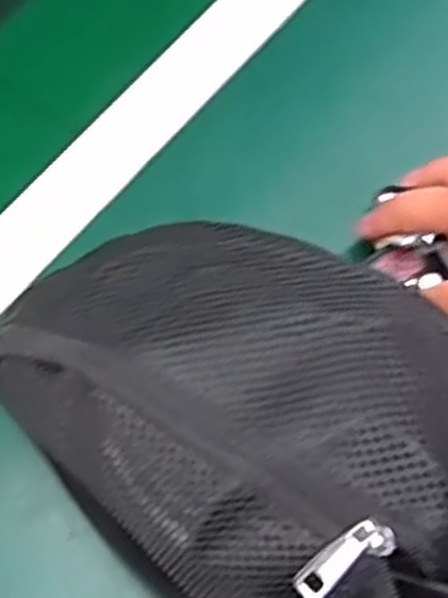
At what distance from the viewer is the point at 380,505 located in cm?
29.7

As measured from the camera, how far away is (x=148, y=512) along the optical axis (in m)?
0.326

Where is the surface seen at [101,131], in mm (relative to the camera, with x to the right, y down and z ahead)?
(-72, -96, 487)

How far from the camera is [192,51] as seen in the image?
51.8cm

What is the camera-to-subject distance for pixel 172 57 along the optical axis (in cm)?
51.7

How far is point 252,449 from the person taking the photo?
1.013 ft

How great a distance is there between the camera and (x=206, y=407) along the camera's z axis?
1.038 feet

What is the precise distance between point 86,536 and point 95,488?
0.138 ft

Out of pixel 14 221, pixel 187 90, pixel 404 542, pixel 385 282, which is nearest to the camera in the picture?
pixel 404 542

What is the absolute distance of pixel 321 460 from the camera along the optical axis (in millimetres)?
306

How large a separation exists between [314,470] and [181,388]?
2.31 inches

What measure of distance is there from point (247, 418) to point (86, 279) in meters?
0.103

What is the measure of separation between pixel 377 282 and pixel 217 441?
0.100 meters

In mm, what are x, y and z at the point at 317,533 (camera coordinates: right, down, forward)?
(34, 85, 300)

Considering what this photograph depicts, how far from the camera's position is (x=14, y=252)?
0.445 metres

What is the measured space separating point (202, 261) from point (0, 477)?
140 millimetres

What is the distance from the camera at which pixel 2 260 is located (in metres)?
0.442

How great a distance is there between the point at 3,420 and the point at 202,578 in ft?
0.429

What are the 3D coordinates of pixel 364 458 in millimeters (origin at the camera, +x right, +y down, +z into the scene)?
(50, 58, 305)

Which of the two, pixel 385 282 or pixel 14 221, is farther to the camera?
pixel 14 221

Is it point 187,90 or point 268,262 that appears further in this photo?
point 187,90

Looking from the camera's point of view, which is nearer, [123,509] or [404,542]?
[404,542]

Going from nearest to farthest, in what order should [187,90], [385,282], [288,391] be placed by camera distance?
[288,391] < [385,282] < [187,90]
